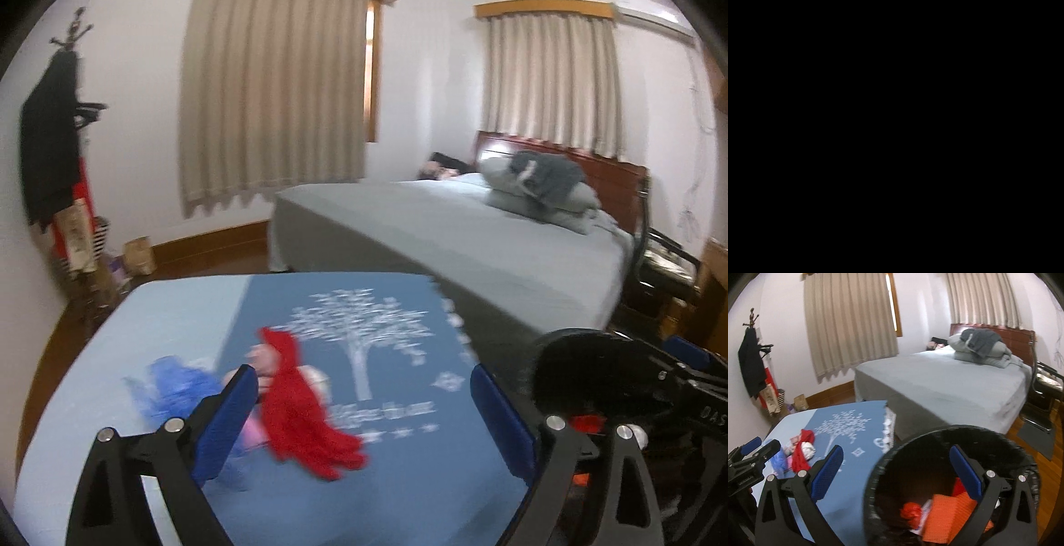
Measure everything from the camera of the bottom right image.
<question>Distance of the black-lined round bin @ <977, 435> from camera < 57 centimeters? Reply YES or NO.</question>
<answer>YES</answer>
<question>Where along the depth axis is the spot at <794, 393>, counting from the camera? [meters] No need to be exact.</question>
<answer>Estimated at 1.74 meters.</answer>
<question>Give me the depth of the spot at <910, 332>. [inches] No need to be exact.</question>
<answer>Close to 93 inches.</answer>
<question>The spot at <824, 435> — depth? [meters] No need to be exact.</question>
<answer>0.36 meters from the camera.</answer>
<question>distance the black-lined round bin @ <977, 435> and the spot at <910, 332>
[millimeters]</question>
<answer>About 2662 millimeters apart.</answer>
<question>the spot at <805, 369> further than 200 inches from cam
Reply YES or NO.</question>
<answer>NO</answer>
